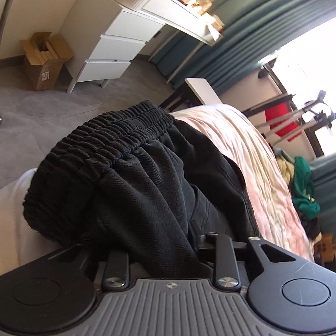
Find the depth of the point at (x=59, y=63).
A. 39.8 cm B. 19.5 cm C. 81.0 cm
C
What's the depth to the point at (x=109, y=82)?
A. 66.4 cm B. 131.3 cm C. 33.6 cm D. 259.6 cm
B
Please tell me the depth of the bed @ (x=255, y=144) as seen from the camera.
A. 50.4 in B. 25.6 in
B
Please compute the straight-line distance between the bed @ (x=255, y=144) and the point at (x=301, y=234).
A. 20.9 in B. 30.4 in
A
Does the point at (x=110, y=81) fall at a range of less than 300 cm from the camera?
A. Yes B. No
A
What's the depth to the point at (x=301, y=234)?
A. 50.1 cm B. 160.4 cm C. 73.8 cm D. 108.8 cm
C
